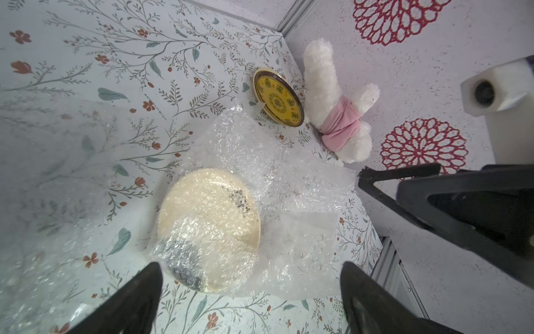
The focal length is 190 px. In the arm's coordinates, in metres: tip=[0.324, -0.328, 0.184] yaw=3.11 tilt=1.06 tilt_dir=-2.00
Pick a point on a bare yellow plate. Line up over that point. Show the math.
Bare yellow plate: at (278, 96)
Going straight down, the gripper lands at: (175, 268)
Offset right in the image ~ 0.186 m
Offset up in the image ~ 0.354 m
Image right, in the arm's axes = (cos(yaw), sin(yaw)) = (cos(3.11), sin(3.11)) = (-1.000, 0.032)
Image up, in the arm's axes = (-sin(yaw), cos(yaw)) = (-0.032, -1.000)
Move = offset right * image right + offset up * image up = 0.186 * (-1.000, 0.032) + 0.354 * (-0.032, -1.000) = (-0.197, -0.348) m
Target = tip + move = (0.324, -0.328) + (-0.197, -0.348) = (0.127, -0.676) m
Distance to move = sqrt((-0.197)**2 + (-0.348)**2) = 0.400 m
Lined up already (within 0.02 m)? 0.400 >= 0.02, so no
